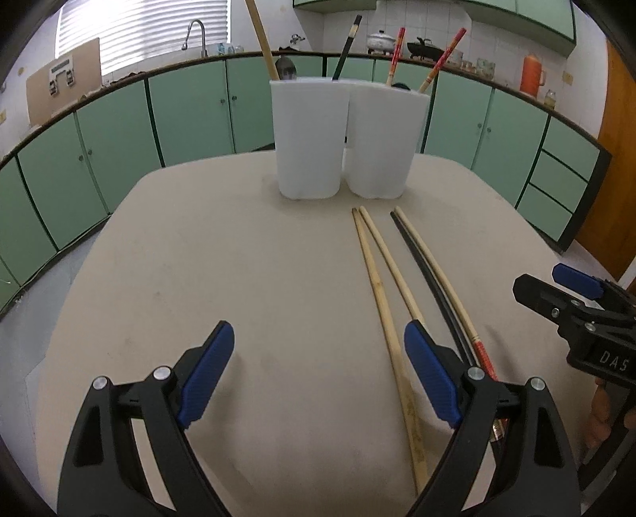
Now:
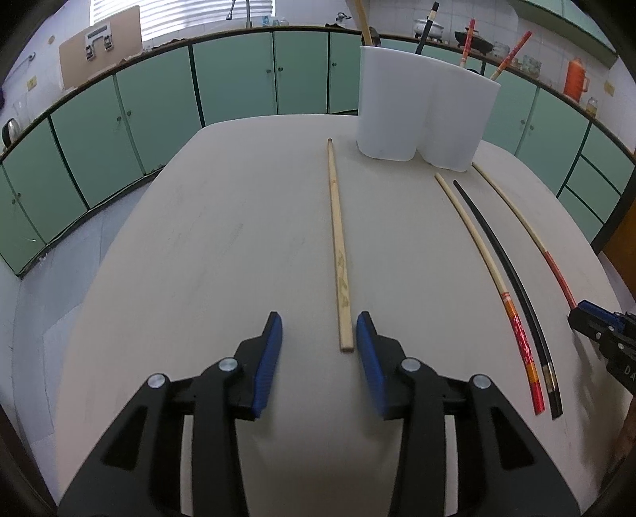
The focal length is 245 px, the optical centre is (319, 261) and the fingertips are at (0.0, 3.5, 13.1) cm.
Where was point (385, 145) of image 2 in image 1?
[305, 183]
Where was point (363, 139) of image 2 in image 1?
[281, 180]
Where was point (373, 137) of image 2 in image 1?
[290, 176]
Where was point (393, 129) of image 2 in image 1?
[310, 166]
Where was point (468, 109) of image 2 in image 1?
[393, 131]
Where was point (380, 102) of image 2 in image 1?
[294, 139]
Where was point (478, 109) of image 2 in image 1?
[405, 128]
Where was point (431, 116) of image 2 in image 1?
[352, 144]
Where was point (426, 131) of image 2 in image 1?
[350, 159]
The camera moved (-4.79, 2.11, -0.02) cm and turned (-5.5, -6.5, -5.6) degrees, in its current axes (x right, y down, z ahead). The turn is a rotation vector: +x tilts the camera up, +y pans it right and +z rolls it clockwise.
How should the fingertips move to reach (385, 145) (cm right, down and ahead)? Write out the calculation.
Match in image 1: (305, 183)
Lens distortion: too large to triangulate
Depth ≈ 23.0 cm
Right of the camera ≈ 6.9 cm
Down from the camera ≈ -12.2 cm
From the fingertips = (right, down, depth) − fingertips = (6.9, -12.2, 23.0) − (0.0, 3.5, 13.1) = (6.9, -15.7, 9.9) cm
Between the fingers? no
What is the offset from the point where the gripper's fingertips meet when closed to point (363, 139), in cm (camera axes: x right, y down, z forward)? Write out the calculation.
Match in image 1: (281, 180)
Lens distortion: too large to triangulate
Depth ≈ 23.5 cm
Right of the camera ≈ 4.6 cm
Down from the camera ≈ -13.0 cm
From the fingertips = (right, down, depth) − fingertips = (4.6, -13.0, 23.5) − (0.0, 3.5, 13.1) = (4.6, -16.5, 10.4) cm
Between the fingers? no
